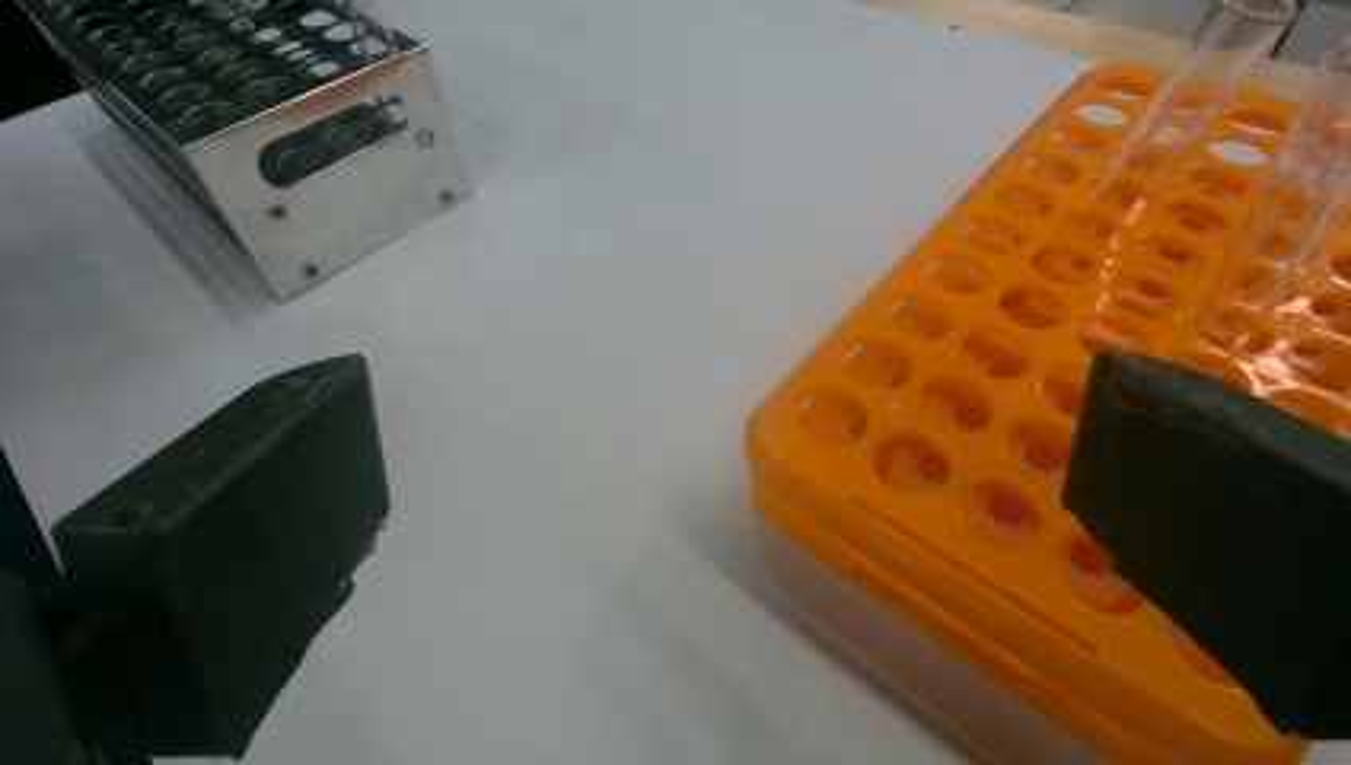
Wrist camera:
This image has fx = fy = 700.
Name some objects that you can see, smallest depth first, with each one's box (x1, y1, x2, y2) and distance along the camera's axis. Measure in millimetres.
orange test tube rack: [746, 64, 1351, 762]; 171 mm
metal test tube rack: [19, 0, 472, 300]; 276 mm

